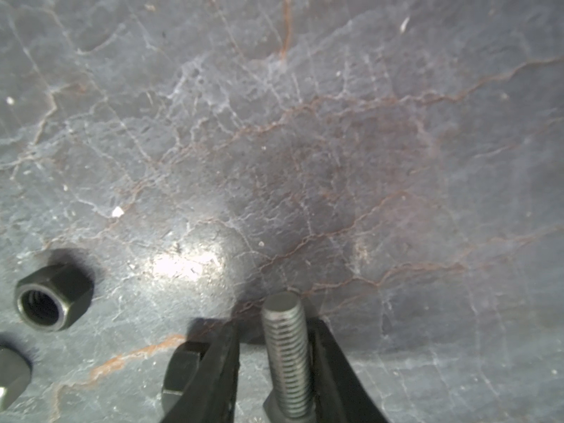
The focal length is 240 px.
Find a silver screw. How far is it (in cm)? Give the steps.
Pixel: (285, 324)
Endpoints: (268, 358), (308, 352)
Apparent size = √((308 − 268)² + (358 − 352)²) = 40 px
Actual size ≈ 1.4 cm
Depth = focal length × actual size ÷ apparent size = 240 × 1.4 ÷ 40 = 8.4 cm
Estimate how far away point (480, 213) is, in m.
0.081
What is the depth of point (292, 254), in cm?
8.8
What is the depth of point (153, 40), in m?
0.072
